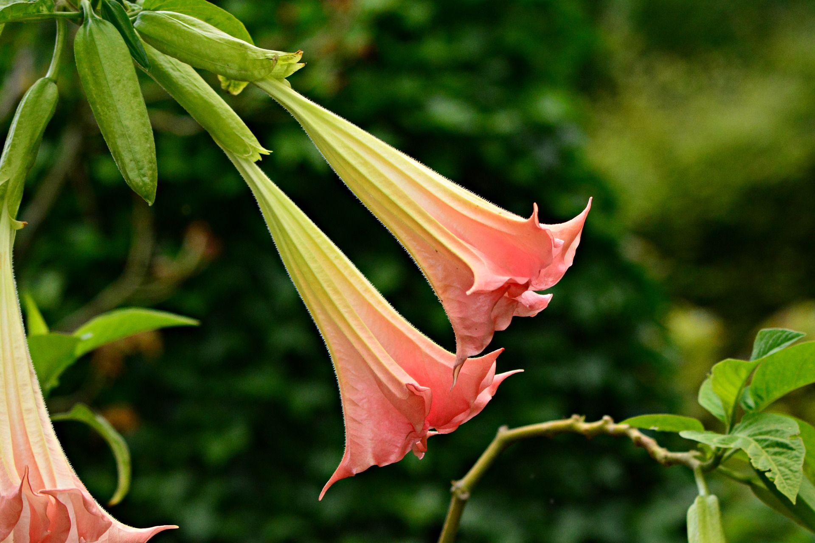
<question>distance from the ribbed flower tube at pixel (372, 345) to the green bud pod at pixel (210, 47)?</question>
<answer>Straight line: 17.8 centimeters.</answer>
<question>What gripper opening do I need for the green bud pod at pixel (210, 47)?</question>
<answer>Something like 2.1 centimeters.</answer>
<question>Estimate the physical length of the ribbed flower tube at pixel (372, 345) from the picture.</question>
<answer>About 18.7 centimeters, I think.</answer>
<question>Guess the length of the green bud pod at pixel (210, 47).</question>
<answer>Best guess, 8.6 centimeters.</answer>
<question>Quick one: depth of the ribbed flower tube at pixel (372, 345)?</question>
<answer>Roughly 58.2 centimeters.</answer>
